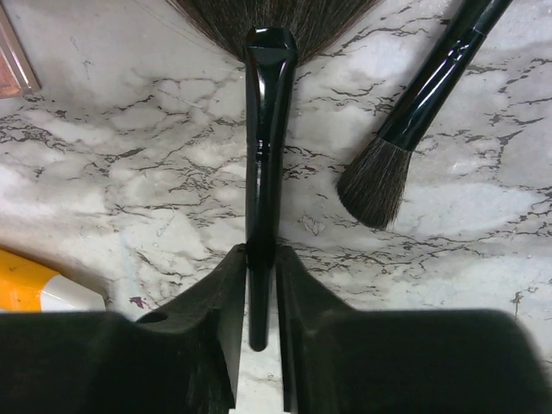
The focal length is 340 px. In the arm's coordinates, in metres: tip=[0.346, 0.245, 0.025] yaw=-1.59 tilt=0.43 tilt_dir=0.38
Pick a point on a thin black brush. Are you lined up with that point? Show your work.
Thin black brush: at (371, 185)
Going straight down, the gripper lands at: (265, 253)
Offset right in the image ≈ 0.041 m
Offset up in the image ≈ 0.035 m
Image right, in the arm's axes = (cos(yaw), sin(yaw)) = (cos(-1.59), sin(-1.59)) = (-0.019, -1.000)
Image up, in the arm's axes = (-sin(yaw), cos(yaw)) = (1.000, -0.019)
Move = offset right × image right + offset up × image up = 0.041 × (-0.019, -1.000) + 0.035 × (1.000, -0.019) = (0.034, -0.042) m
Target = tip + move = (0.346, 0.245) + (0.034, -0.042) = (0.380, 0.203) m
Length of the move = √(0.034² + (-0.042)²) = 0.054 m
Lined up (within 0.02 m)? 0.054 ≥ 0.02, so no
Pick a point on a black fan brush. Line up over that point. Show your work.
Black fan brush: at (271, 55)
Going straight down, the gripper lands at: (265, 253)
Offset right in the image ≈ 0.006 m
Offset up in the image ≈ 0.080 m
Image right, in the arm's axes = (cos(yaw), sin(yaw)) = (cos(-1.59), sin(-1.59)) = (-0.019, -1.000)
Image up, in the arm's axes = (-sin(yaw), cos(yaw)) = (1.000, -0.019)
Move = offset right × image right + offset up × image up = 0.006 × (-0.019, -1.000) + 0.080 × (1.000, -0.019) = (0.080, -0.008) m
Target = tip + move = (0.346, 0.245) + (0.080, -0.008) = (0.426, 0.237) m
Length of the move = √(0.080² + (-0.008)²) = 0.080 m
Lined up before moving (within 0.02 m)? 0.080 ≥ 0.02, so no
